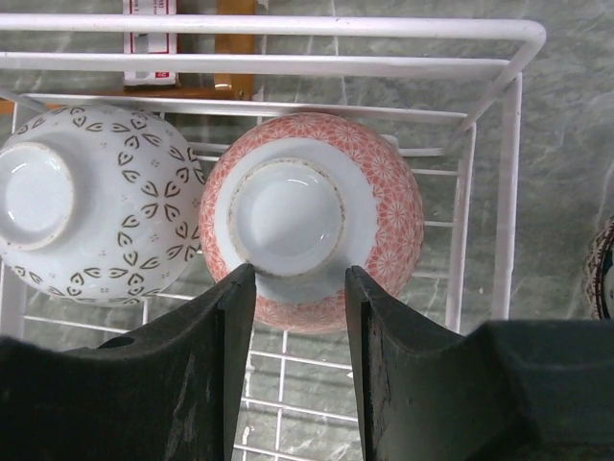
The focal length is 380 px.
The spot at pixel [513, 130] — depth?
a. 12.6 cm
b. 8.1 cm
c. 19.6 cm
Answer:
a
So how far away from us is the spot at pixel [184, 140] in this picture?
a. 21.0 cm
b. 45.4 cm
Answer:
a
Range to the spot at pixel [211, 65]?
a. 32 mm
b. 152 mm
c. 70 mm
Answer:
b
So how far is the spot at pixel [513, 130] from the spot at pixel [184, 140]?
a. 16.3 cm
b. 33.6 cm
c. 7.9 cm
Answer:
a
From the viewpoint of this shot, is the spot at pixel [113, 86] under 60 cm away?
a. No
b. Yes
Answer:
b
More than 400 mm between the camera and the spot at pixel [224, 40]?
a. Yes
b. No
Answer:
b
